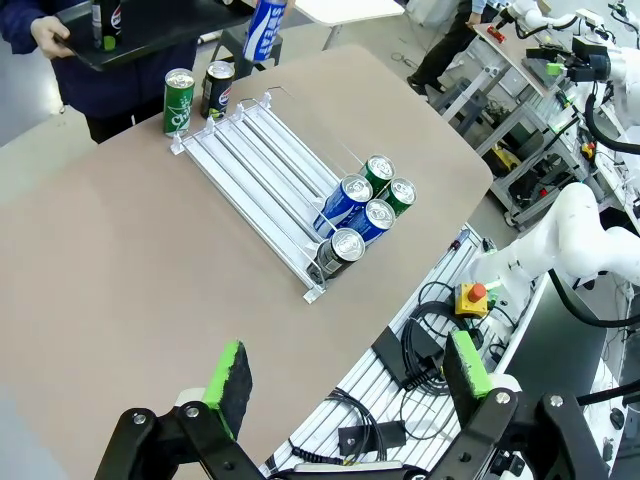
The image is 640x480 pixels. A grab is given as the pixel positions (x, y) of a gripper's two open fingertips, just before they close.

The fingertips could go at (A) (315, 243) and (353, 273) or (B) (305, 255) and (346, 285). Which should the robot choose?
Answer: A

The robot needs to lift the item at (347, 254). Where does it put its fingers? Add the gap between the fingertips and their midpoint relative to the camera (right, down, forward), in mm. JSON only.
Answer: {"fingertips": [[318, 238], [351, 273]], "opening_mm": 72, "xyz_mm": [23, 18, 539]}

